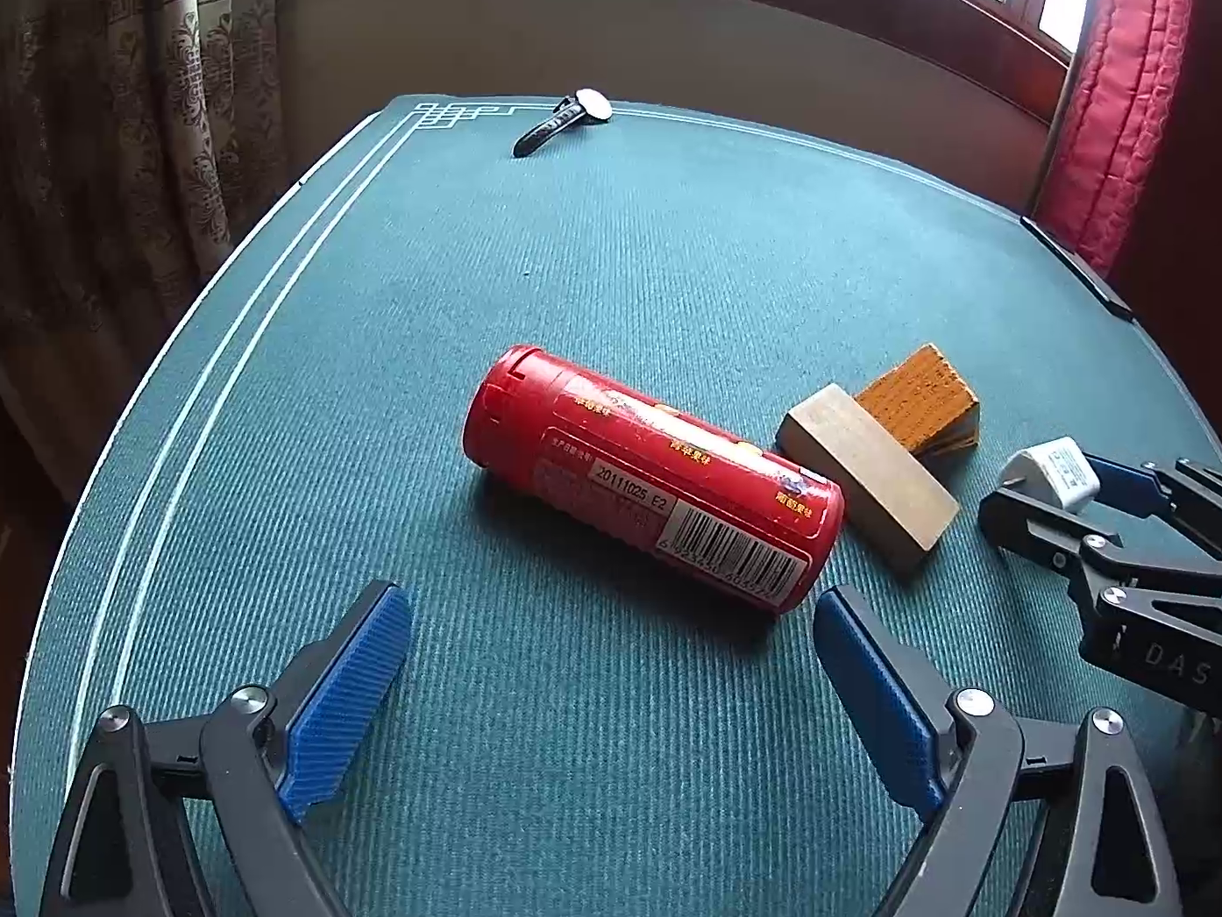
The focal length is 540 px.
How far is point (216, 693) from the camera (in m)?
0.091
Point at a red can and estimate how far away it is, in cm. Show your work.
Position in the image: (687, 492)
Opposite edges: (476, 391), (826, 558)
Size in the image = sqrt((826 - 476)^2 + (558 - 391)^2) = 388 px
Actual size ≈ 8.8 cm
Distance from the camera = focal length * actual size / size in the image = 540 * 8.8 / 388 = 12.2 cm
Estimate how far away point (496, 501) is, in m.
0.139
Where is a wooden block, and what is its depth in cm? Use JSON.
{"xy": [897, 504], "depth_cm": 13.4}
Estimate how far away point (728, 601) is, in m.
0.127
